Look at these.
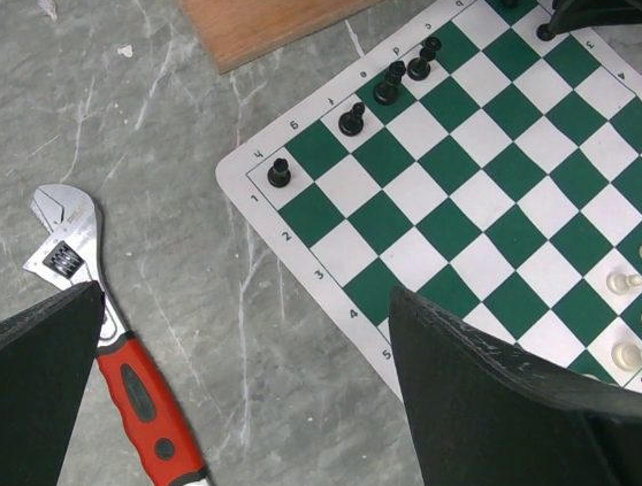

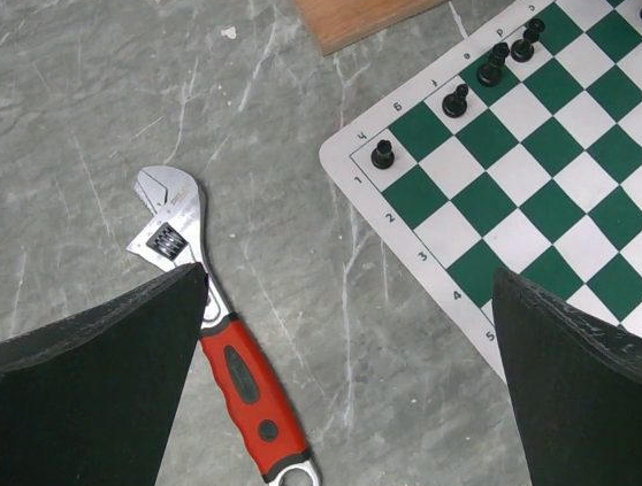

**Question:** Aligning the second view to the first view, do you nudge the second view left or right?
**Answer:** Left.

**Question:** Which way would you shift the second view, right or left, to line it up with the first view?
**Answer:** Left.

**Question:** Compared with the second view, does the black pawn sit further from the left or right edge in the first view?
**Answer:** Right.

